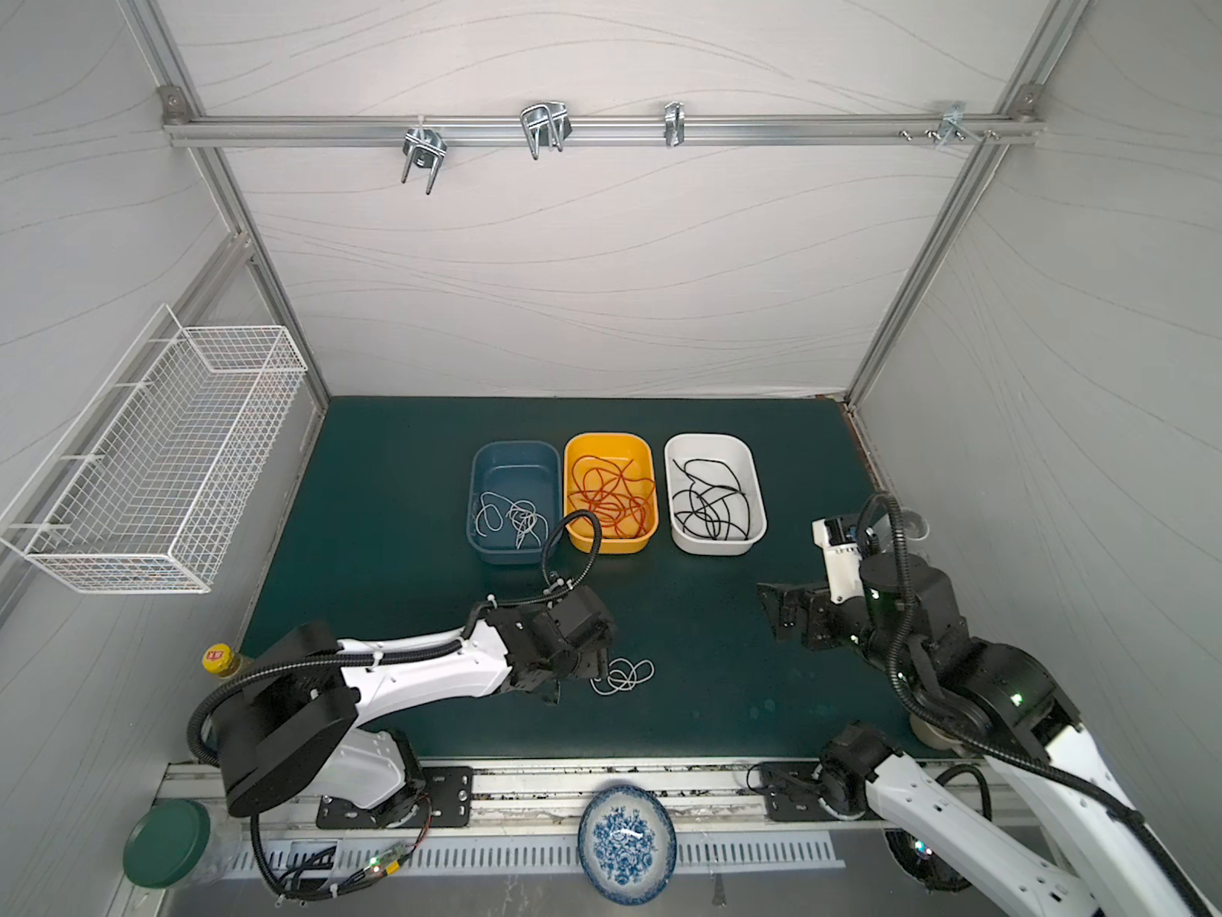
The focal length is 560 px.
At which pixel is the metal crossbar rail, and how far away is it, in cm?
(178, 131), 78.6 cm
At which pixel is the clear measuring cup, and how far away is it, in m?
(910, 518), 0.823 m
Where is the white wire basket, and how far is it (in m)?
(145, 492), 0.686 m
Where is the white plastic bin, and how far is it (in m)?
(717, 506), 1.048 m
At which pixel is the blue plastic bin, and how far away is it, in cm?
(516, 488), 108.2 cm
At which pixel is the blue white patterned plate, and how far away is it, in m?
(626, 845), 0.710 m
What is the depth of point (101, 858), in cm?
62.5
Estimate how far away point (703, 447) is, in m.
1.09
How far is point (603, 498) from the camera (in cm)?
105.7
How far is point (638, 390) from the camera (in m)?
1.25
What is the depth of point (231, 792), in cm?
41.7
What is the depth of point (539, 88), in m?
0.80
